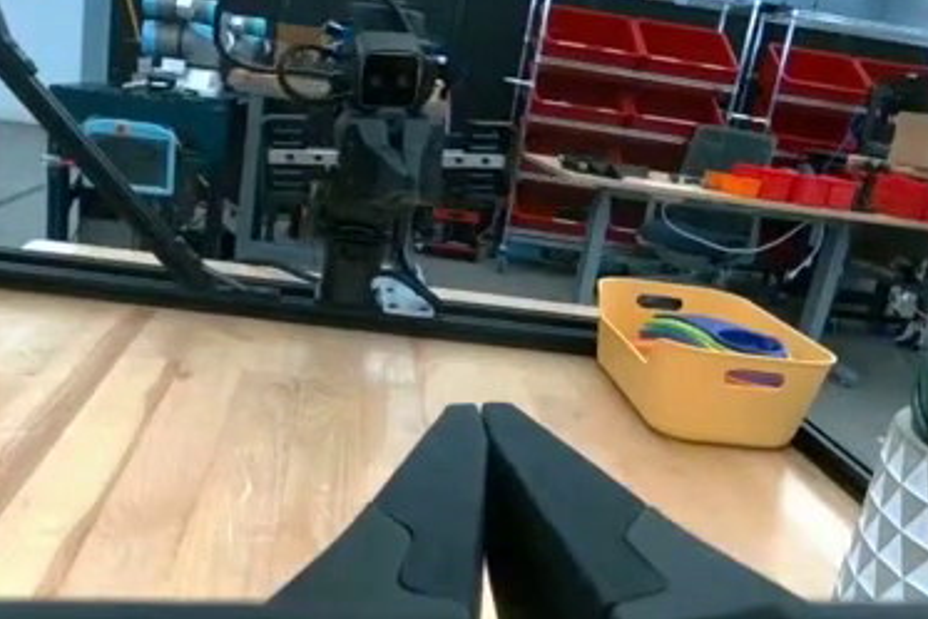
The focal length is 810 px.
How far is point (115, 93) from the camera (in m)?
2.64
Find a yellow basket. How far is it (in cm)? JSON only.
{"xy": [710, 396], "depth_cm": 59.4}
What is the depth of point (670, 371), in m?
0.60
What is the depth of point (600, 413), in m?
0.65
